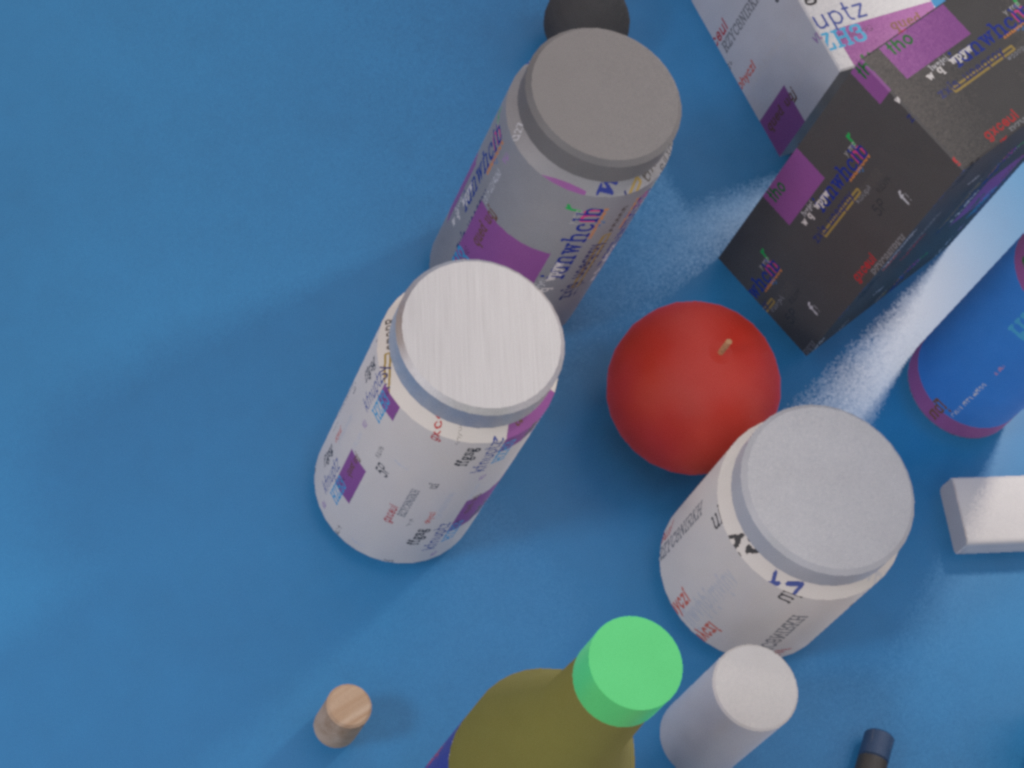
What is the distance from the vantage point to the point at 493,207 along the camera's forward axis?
3.085 feet

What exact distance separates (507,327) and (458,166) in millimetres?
216

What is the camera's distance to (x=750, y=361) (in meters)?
0.971

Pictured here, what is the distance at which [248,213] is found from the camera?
101.5cm

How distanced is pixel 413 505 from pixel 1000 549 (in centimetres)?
28.6

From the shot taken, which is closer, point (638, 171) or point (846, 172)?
point (638, 171)

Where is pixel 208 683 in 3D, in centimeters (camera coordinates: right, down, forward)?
(-11.9, 11.7, 91.8)

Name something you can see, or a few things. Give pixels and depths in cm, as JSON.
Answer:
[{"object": "box", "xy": [888, 170], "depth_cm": 94.9}]

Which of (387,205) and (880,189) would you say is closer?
(880,189)

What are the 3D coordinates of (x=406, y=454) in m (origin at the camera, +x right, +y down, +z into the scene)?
(-0.039, 0.026, 0.872)

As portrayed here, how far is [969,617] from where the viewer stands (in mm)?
1023

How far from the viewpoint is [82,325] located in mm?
971

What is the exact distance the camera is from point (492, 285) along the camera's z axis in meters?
0.860

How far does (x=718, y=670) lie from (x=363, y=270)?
242mm

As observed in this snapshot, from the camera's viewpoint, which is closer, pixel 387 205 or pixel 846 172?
pixel 846 172

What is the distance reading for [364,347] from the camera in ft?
3.285

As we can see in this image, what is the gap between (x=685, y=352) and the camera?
0.965 meters

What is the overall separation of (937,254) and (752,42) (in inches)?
5.18
